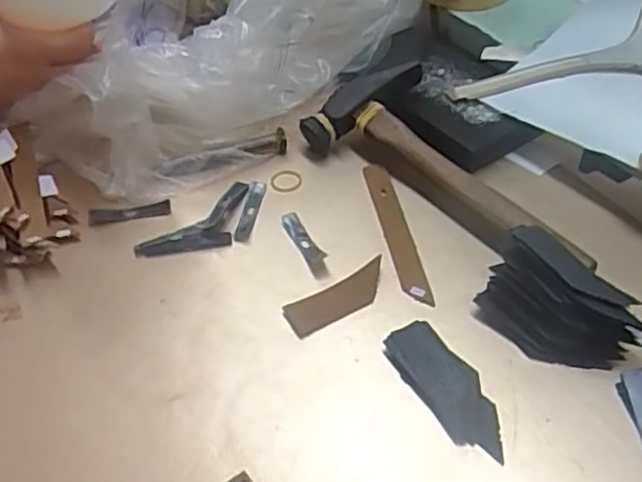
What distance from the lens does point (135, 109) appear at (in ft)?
1.436

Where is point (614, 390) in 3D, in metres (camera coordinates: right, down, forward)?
(0.147, 0.075, 0.338)

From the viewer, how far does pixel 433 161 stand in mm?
439

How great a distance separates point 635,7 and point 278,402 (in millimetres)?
370

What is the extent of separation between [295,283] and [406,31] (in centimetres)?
25.6

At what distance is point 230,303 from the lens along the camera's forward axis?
1.288ft

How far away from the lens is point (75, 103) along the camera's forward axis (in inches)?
17.89

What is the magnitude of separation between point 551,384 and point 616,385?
3.2 cm

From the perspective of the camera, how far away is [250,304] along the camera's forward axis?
1.281ft

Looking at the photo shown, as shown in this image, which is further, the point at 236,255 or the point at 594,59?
the point at 594,59

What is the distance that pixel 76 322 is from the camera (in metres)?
0.387

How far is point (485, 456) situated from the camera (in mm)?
318

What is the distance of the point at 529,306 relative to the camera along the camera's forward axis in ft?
1.167

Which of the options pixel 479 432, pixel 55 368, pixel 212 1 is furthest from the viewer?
pixel 212 1

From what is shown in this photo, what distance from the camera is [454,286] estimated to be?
1.261ft

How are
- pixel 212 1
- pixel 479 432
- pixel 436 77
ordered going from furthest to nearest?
pixel 212 1 > pixel 436 77 > pixel 479 432

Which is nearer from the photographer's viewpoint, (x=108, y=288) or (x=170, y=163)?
(x=108, y=288)

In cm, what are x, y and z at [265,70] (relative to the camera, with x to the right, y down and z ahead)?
(-3.8, -11.7, 46.3)

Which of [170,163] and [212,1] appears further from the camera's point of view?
[212,1]

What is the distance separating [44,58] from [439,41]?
294 mm

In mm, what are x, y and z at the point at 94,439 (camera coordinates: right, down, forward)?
(-113, 100, 338)

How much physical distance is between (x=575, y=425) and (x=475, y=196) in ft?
0.498

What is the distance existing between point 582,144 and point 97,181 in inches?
12.42
